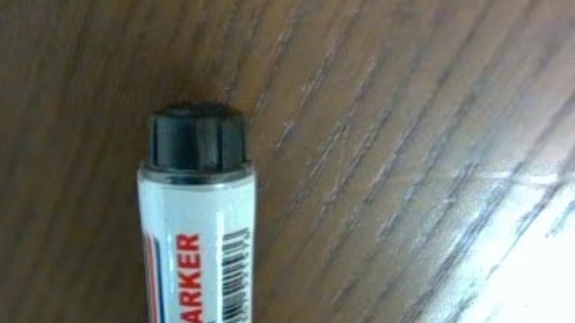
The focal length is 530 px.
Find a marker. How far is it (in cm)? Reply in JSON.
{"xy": [196, 185], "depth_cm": 6.7}
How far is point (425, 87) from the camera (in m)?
0.073
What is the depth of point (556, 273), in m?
0.081
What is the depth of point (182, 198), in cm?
6.7
